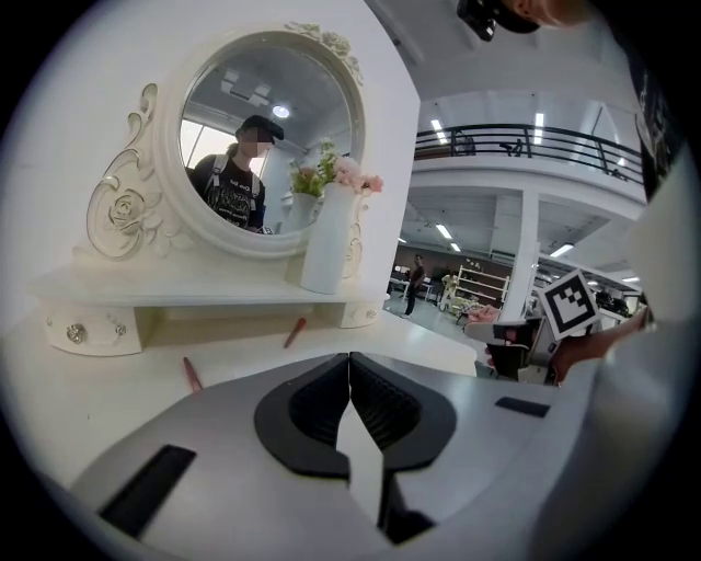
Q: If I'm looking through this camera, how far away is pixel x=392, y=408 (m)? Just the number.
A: 0.066
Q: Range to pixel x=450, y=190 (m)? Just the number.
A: 2.168
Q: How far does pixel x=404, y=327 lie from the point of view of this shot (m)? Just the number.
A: 0.504
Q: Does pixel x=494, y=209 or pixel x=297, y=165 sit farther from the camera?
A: pixel x=494, y=209
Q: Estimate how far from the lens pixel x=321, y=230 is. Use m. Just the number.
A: 0.328
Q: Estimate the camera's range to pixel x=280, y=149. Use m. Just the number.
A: 0.318
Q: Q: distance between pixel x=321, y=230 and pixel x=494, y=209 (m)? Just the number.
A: 3.618
